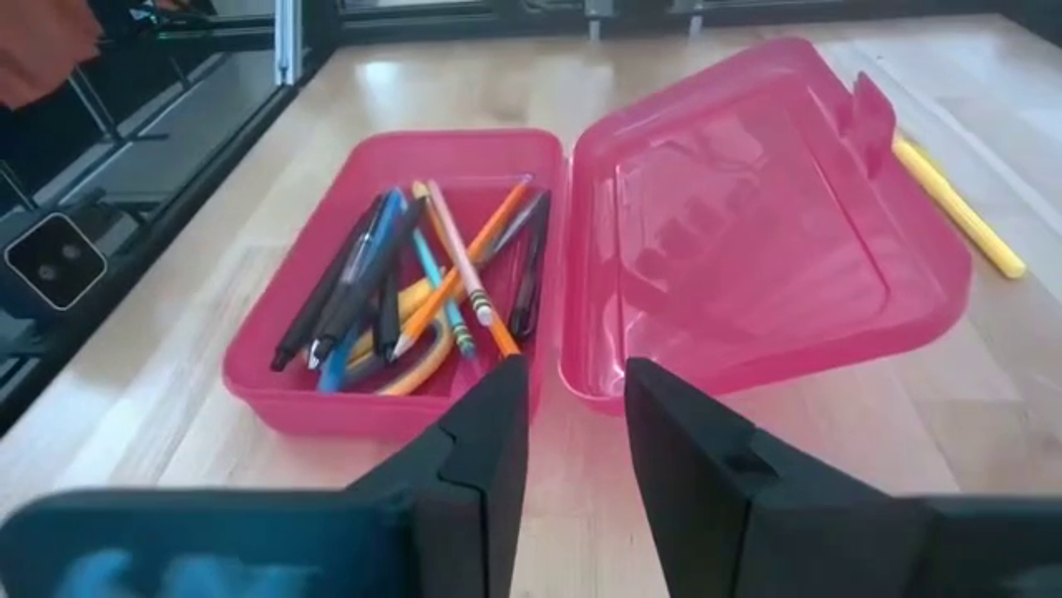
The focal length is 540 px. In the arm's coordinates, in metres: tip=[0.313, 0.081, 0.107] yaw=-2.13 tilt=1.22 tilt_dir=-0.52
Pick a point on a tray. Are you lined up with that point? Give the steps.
Tray: at (332, 411)
Where the gripper would land, going straight down: below the image
Gap right in the image: about -0.097 m
Gap up in the image: about 0.062 m
Image right, in the arm's axes = (cos(yaw), sin(yaw)) = (cos(-2.13), sin(-2.13)) = (-0.531, -0.848)
Image up, in the arm's axes = (-sin(yaw), cos(yaw)) = (0.848, -0.531)
Move = gap right * image right + gap up * image up = -0.097 * (-0.531, -0.848) + 0.062 * (0.848, -0.531) = (0.104, 0.049) m
Target = tip + move = (0.313, 0.081) + (0.104, 0.049) = (0.417, 0.130) m
Length of the move = sqrt(0.104^2 + 0.049^2) = 0.115 m
Lined up (within 0.02 m)? 0.115 >= 0.02, so no
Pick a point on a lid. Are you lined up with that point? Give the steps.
Lid: at (755, 210)
Where the gripper would land, going straight down: below the image
Gap right in the image: about 0.088 m
Gap up in the image: about 0.142 m
Image right, in the arm's axes = (cos(yaw), sin(yaw)) = (cos(-2.13), sin(-2.13)) = (-0.531, -0.848)
Image up, in the arm's axes = (-sin(yaw), cos(yaw)) = (0.848, -0.531)
Move = gap right * image right + gap up * image up = 0.088 * (-0.531, -0.848) + 0.142 * (0.848, -0.531) = (0.074, -0.150) m
Target = tip + move = (0.313, 0.081) + (0.074, -0.150) = (0.387, -0.069) m
Length of the move = sqrt(0.074^2 + (-0.150)^2) = 0.167 m
Lined up (within 0.02 m)? 0.167 >= 0.02, so no
